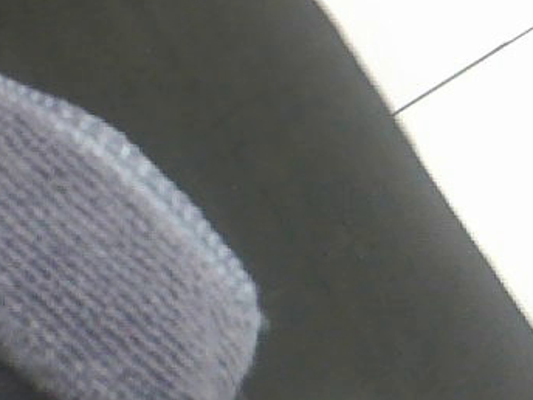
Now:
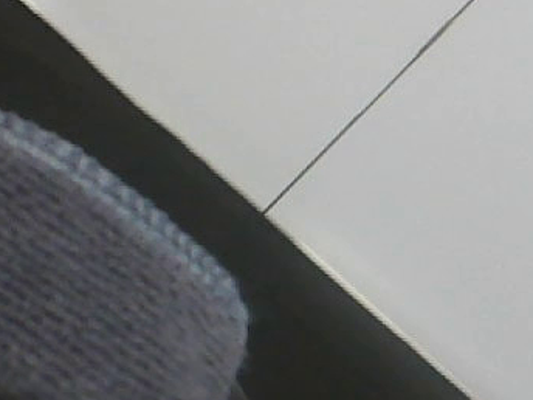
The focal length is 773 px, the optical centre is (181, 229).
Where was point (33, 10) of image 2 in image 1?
out of view
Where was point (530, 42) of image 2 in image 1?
out of view
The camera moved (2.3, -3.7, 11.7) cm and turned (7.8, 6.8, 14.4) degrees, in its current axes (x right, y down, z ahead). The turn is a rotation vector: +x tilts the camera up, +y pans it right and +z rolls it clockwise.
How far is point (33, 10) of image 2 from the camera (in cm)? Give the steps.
In image 1: out of view, so can't triangulate
Depth by eye ≈ 78.7 cm
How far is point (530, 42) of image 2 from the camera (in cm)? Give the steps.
In image 1: out of view, so can't triangulate
Depth by eye ≈ 64.3 cm
